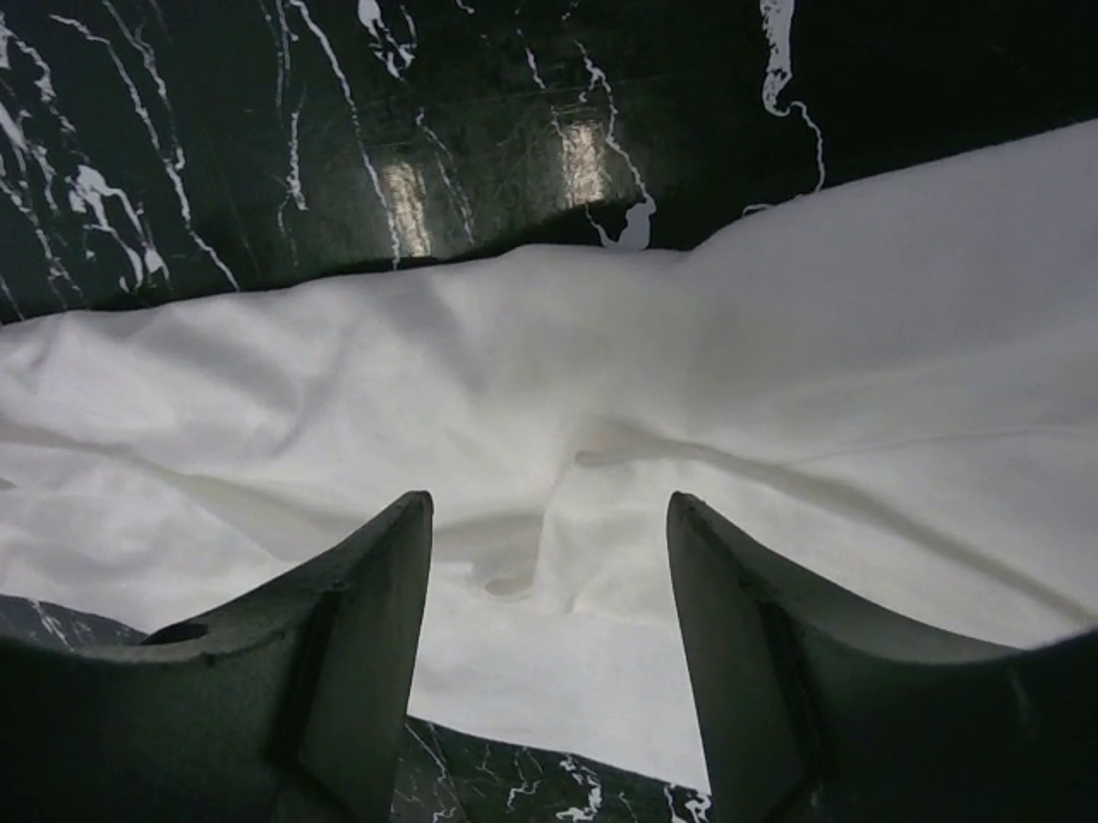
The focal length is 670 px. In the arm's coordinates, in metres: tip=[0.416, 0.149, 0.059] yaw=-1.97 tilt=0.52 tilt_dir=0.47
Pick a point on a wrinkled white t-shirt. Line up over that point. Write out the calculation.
Wrinkled white t-shirt: pixel (568, 378)
Going straight down, the gripper lands at: (597, 435)
Error right in the picture ~ -0.008 m
Error up in the picture ~ 0.016 m
Picture right, in the arm's axes = (cos(yaw), sin(yaw)) = (cos(-1.97), sin(-1.97)) = (-0.389, -0.921)
Picture up, in the arm's axes = (-sin(yaw), cos(yaw)) = (0.921, -0.389)
Move = error right * picture right + error up * picture up = -0.008 * (-0.389, -0.921) + 0.016 * (0.921, -0.389) = (0.018, 0.001) m
Goal = tip + move = (0.416, 0.149) + (0.018, 0.001) = (0.434, 0.150) m
Length of the move = sqrt(0.018**2 + 0.001**2) = 0.018 m
Lined up to begin with (within 0.02 m)? 0.018 < 0.02, so yes
